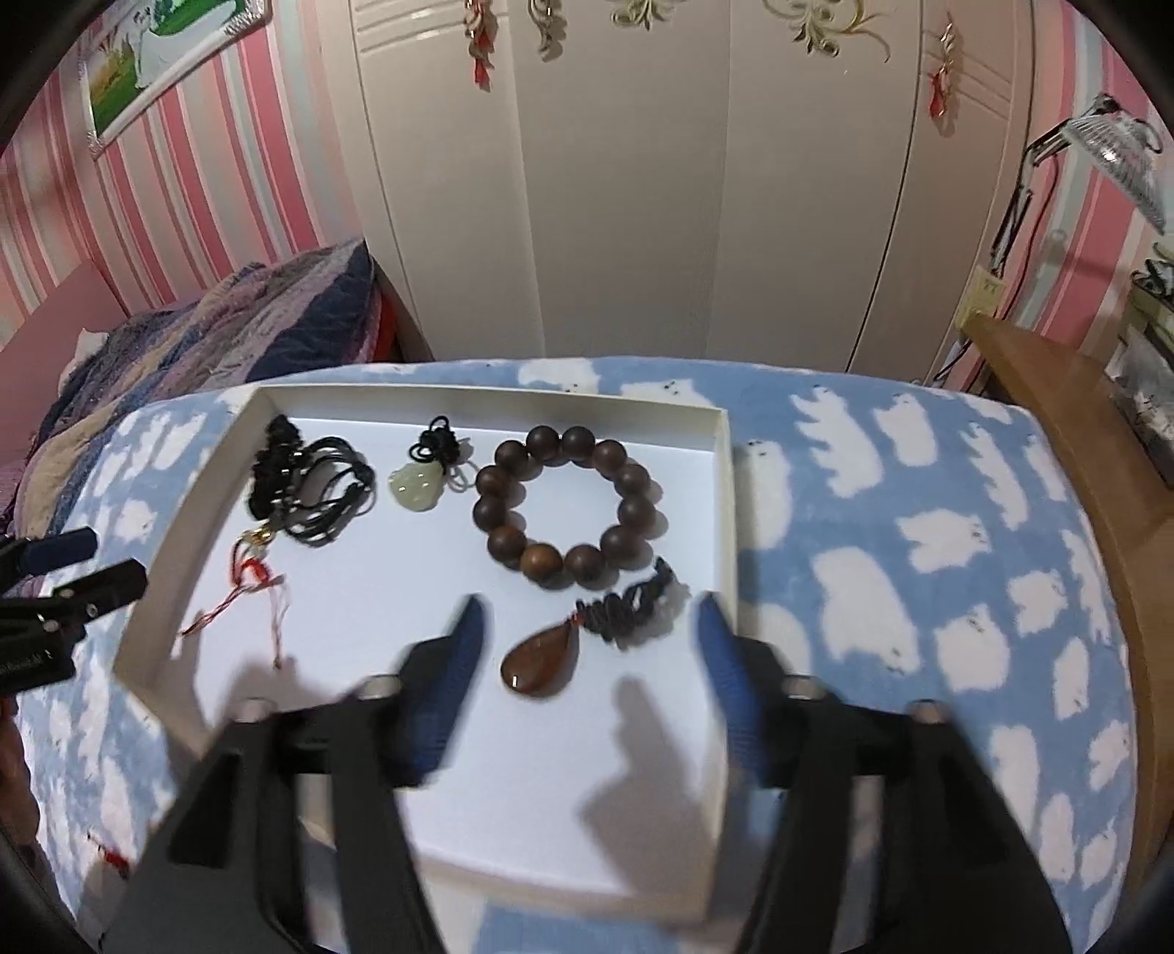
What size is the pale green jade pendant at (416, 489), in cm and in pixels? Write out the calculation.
Real span ≈ 2.8 cm
Edges: (416, 462), (416, 512)
Span in the image = 512 − 462 = 50 px
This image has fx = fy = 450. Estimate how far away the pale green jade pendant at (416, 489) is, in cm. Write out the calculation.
Depth = focal length × real span ÷ span in the image = 450 × 2.8 ÷ 50 = 25.2 cm
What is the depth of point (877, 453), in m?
0.25
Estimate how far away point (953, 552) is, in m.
0.20
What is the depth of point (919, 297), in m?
0.83
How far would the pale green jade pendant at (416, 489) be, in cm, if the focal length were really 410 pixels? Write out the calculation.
Depth = focal length × real span ÷ span in the image = 410 × 2.8 ÷ 50 = 23.0 cm
